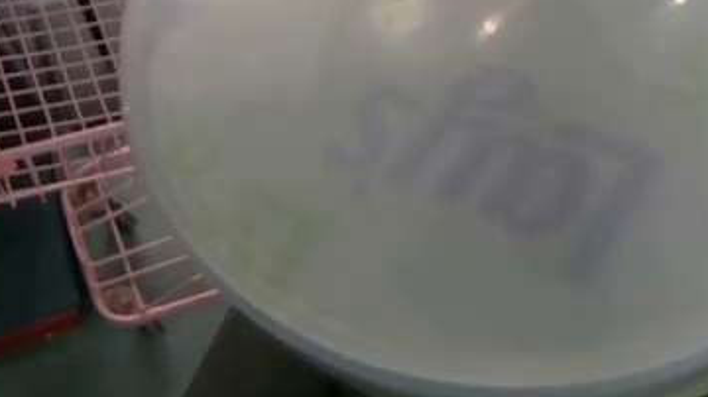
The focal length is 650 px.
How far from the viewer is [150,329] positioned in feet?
3.868

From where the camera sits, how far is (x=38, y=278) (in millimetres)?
1090

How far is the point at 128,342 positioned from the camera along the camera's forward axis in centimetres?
117.0

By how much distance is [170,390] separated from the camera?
115.3cm

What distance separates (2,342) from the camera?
1.074 metres

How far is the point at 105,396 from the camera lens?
1.140 metres

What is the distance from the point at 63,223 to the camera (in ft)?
3.672

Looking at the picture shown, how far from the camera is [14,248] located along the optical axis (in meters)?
1.097
